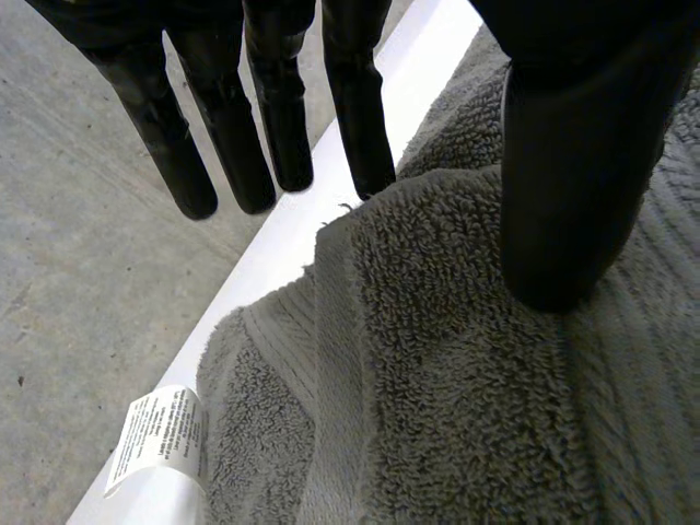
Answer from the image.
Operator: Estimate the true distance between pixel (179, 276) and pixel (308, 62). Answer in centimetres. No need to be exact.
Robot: 36 centimetres
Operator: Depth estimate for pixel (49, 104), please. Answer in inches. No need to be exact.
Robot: 16 inches
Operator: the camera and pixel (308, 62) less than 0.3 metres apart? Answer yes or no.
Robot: no
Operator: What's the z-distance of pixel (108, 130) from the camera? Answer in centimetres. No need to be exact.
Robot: 44 centimetres
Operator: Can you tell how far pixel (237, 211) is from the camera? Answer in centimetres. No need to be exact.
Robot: 51 centimetres
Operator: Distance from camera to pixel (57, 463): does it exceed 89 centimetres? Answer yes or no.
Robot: no
